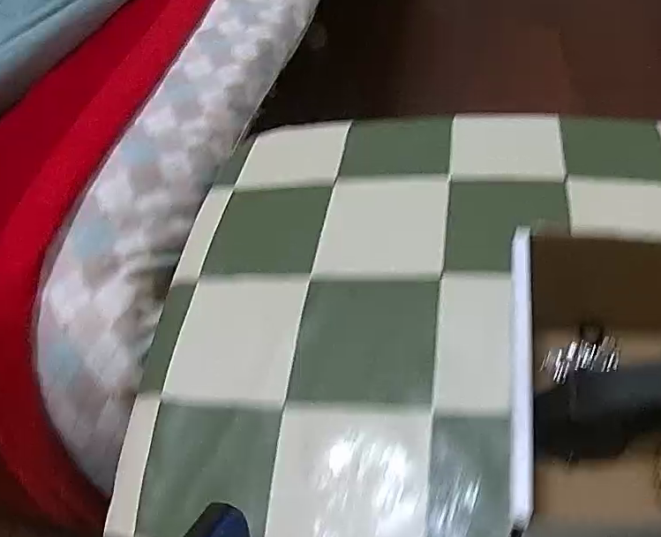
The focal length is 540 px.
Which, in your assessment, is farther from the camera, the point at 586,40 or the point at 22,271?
the point at 586,40

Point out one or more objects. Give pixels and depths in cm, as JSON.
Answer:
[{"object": "red cover", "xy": [46, 210], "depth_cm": 35.5}, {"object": "green-and-cream checked table", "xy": [371, 325], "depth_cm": 28.2}, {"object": "white cardboard box", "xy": [522, 387], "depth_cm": 16.8}]

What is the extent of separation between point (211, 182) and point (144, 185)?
2.49 inches

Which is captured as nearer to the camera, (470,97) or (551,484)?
(551,484)

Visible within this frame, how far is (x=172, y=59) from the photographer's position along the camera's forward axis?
1.644ft

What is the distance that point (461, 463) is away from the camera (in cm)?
22.5

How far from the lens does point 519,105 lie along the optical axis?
3.459ft

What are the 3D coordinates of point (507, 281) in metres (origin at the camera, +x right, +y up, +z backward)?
(0.094, -0.006, -0.279)

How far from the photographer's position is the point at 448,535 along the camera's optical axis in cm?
20.6

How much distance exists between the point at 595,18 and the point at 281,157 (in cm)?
129.9

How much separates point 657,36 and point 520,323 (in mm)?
1417

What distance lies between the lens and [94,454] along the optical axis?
340 mm

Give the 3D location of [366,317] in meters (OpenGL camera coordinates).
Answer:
(0.019, -0.026, -0.286)

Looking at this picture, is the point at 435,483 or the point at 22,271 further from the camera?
the point at 22,271

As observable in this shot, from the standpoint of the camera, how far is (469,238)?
303mm

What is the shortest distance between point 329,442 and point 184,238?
0.224 m

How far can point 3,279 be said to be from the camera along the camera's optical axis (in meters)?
0.320

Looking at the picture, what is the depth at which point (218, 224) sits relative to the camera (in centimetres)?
36.1
